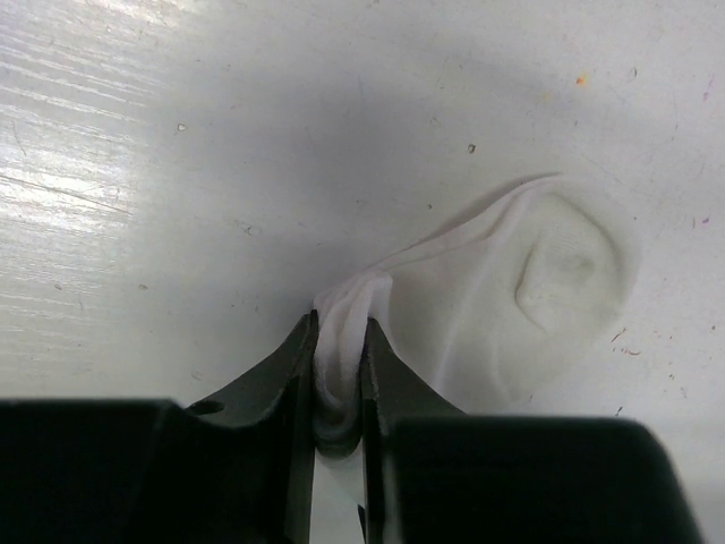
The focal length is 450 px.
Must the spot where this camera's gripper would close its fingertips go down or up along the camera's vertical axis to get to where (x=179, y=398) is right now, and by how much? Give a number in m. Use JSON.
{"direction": "down", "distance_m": 0.025}

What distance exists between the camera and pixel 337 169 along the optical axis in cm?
13.5

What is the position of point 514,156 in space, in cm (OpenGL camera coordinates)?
(5.2, 4.0, -15.0)

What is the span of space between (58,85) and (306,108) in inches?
2.41

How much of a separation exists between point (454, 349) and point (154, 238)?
0.372 feet

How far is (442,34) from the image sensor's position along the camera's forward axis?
127 millimetres

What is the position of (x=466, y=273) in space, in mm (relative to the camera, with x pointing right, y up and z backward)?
(38, 0, -160)

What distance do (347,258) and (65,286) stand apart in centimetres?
8.4

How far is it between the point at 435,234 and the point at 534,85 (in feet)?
0.19

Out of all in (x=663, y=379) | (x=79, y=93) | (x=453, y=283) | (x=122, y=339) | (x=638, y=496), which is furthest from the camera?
(x=663, y=379)

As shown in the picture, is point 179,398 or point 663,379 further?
point 663,379

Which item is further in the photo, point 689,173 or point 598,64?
point 689,173

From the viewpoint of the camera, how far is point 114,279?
129mm

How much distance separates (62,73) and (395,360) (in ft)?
0.35

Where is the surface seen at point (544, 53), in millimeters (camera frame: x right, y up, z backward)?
(58, 70, -139)

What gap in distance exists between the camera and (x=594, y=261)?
17.5 cm

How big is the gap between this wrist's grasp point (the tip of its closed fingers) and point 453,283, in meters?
0.04

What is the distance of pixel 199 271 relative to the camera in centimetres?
13.5

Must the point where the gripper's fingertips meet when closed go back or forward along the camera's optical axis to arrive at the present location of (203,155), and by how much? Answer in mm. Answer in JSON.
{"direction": "back", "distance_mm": 27}

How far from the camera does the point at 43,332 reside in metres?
0.13

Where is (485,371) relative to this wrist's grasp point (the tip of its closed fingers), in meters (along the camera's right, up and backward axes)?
(0.057, -0.022, -0.034)

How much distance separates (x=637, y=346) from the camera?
0.21m

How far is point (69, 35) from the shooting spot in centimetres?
10.4

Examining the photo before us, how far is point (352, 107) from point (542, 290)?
10.2 cm

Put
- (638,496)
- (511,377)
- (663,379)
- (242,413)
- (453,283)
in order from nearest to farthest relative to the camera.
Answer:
(638,496) < (242,413) < (453,283) < (511,377) < (663,379)

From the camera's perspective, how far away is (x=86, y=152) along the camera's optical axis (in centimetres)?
11.4
